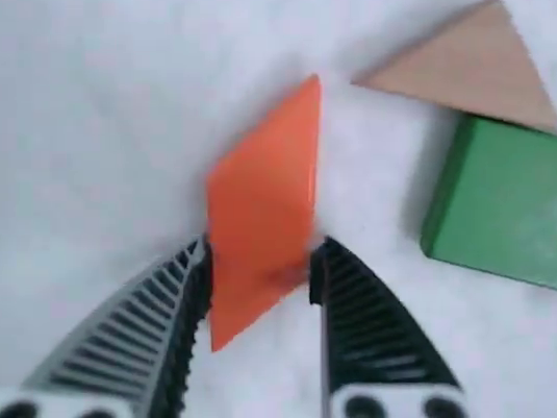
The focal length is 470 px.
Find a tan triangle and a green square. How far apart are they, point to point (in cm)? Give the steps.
Tan triangle: at (469, 63), depth ≈ 9.7 cm
Green square: at (511, 203), depth ≈ 10.4 cm
Difference across the image ≈ 3.2 cm
Depth difference = 10.4 - 9.7 = 0.7 cm
Straight-line distance = sqrt(difference across the image^2 + depth difference^2) = sqrt(3.2^2 + 0.7^2) = 3.3 cm
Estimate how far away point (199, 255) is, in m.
0.110
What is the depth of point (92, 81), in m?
0.109
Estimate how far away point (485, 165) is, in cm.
10.2
